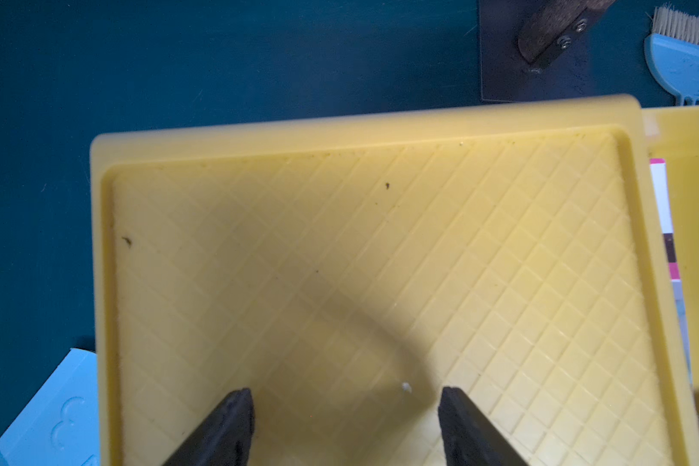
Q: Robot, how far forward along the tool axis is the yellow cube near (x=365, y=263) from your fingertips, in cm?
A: 2.2 centimetres
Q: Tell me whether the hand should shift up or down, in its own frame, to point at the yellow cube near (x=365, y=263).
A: up
